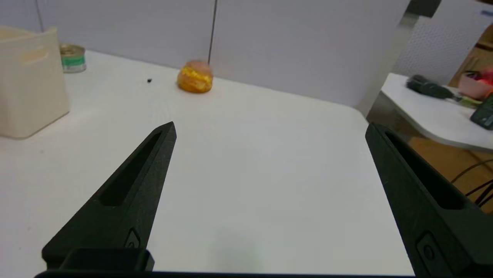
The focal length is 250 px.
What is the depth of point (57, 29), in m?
0.596
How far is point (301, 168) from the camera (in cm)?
39.1
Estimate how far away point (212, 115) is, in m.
0.465
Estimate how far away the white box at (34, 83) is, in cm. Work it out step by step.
Physical size ~ 12.8 cm
Edge pixels: (34, 32), (34, 133)
Size in pixels = 133 - 32 = 101 px
Distance = focal length * physical size / size in pixels = 250 * 12.8 / 101 = 31.7 cm
